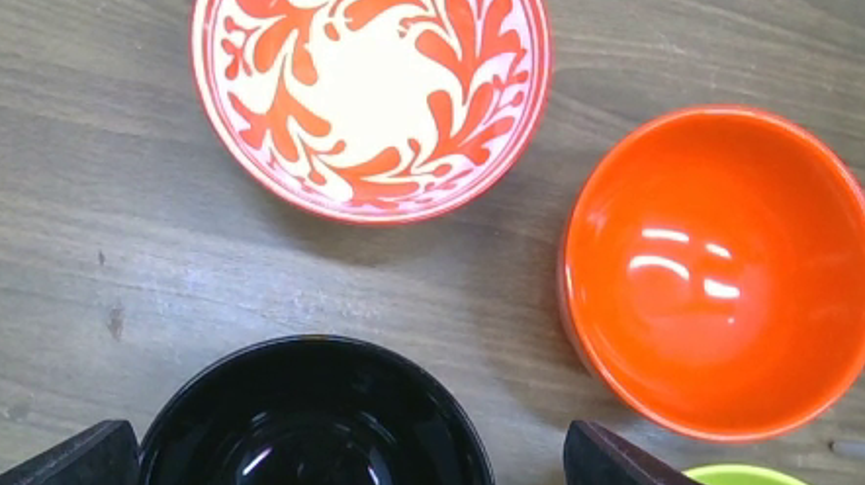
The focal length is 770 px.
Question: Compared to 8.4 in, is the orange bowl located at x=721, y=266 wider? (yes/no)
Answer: no

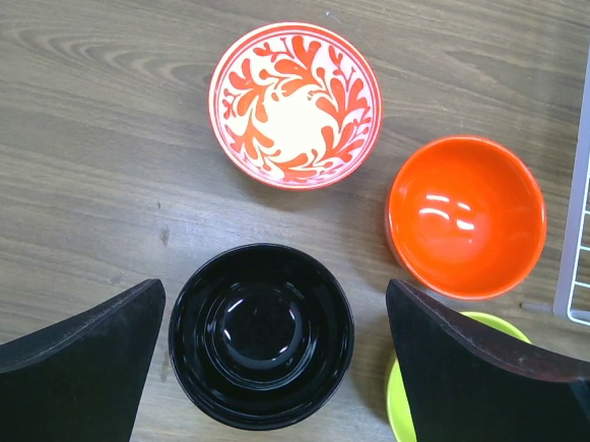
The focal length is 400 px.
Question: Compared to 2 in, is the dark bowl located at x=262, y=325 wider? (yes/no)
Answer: yes

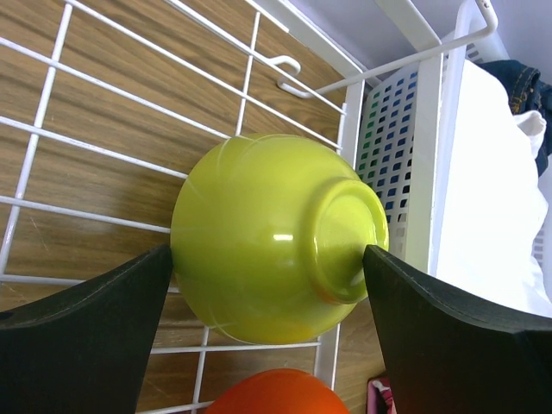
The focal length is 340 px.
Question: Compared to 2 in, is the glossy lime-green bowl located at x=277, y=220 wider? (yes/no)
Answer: yes

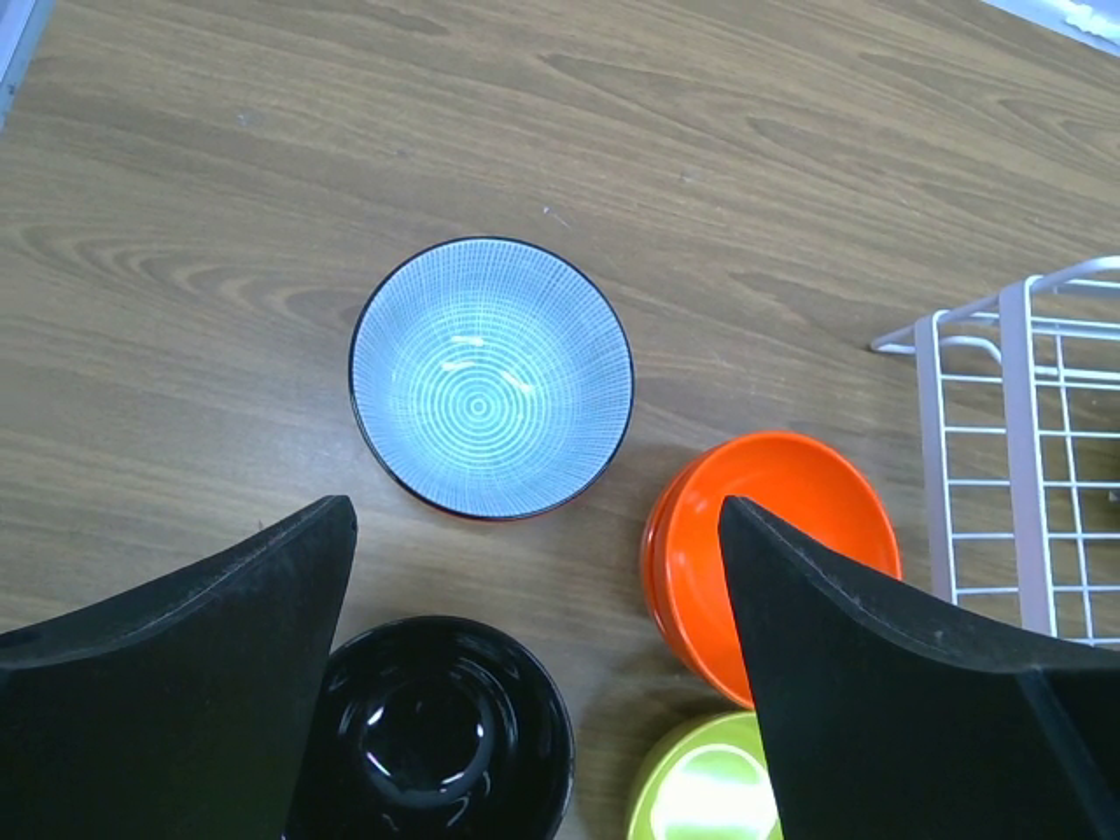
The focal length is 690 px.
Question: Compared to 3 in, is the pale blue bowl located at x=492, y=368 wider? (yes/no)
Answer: yes

